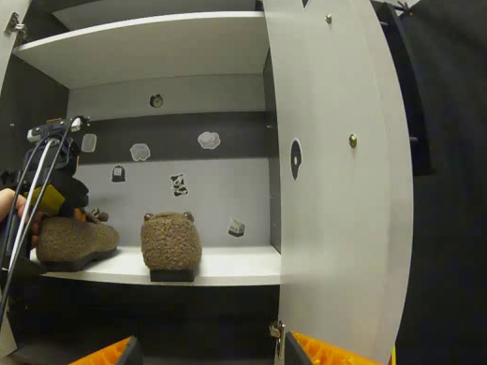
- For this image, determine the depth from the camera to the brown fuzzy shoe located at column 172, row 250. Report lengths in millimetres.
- 362 millimetres
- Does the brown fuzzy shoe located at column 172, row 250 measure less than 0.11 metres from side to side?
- Yep
